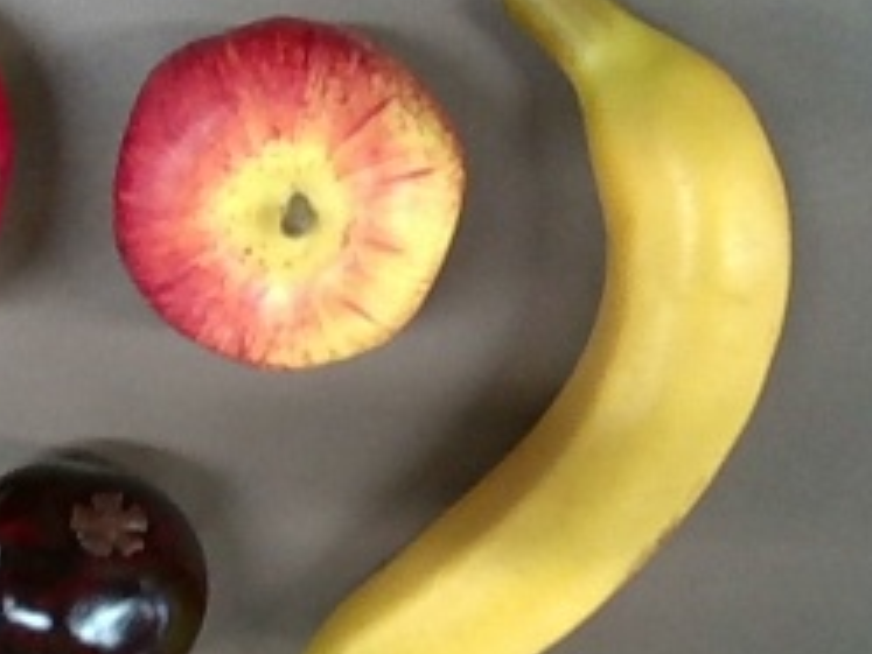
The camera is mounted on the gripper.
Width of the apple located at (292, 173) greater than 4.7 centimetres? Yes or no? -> yes
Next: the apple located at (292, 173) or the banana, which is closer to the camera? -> the apple
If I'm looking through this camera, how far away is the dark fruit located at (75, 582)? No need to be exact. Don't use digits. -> twenty-nine centimetres
